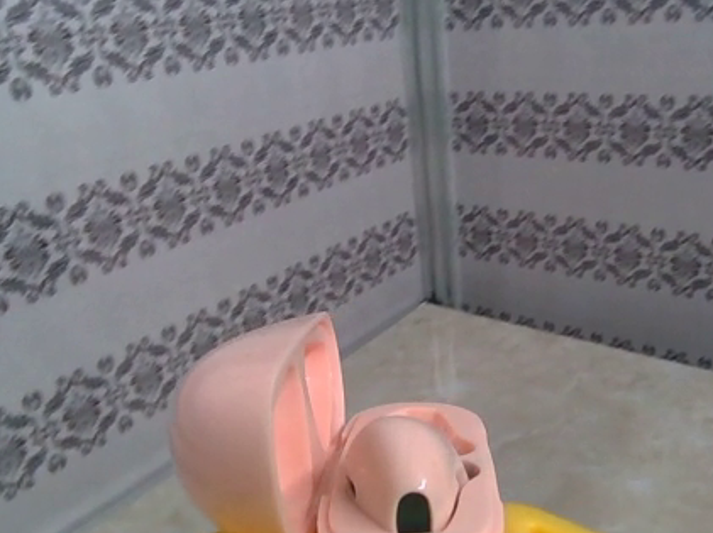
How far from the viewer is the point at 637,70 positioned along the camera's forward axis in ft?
2.020

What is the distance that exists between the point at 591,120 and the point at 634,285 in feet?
0.588

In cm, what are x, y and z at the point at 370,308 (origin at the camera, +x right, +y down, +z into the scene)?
(1.7, 5.0, 77.8)

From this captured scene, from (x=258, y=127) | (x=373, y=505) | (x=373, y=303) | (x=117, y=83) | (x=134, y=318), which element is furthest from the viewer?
(x=373, y=303)

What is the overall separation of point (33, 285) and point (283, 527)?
0.476m

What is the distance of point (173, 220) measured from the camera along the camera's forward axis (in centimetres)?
56.7

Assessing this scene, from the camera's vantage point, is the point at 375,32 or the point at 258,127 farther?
the point at 375,32

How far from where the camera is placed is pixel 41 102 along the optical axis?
18.69 inches

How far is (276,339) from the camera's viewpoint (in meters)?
0.082

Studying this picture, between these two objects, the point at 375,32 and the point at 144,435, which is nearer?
the point at 144,435

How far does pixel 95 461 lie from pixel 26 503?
0.057m

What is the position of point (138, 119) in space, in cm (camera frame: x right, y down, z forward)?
(-16.6, -11.2, 52.9)

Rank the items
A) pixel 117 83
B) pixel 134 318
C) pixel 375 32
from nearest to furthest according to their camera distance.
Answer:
pixel 117 83
pixel 134 318
pixel 375 32

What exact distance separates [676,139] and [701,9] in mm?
115

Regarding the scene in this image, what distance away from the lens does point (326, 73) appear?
0.669 metres

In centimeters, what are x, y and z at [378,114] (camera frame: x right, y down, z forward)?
(2.5, -16.5, 73.5)

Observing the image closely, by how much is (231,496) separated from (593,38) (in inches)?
26.02

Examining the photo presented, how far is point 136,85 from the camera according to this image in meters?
0.524

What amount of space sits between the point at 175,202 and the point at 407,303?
355mm

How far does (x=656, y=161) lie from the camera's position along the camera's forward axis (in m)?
0.633

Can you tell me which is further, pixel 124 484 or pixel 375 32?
pixel 375 32

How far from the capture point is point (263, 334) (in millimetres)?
85

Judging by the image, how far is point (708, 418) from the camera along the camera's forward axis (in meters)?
0.529
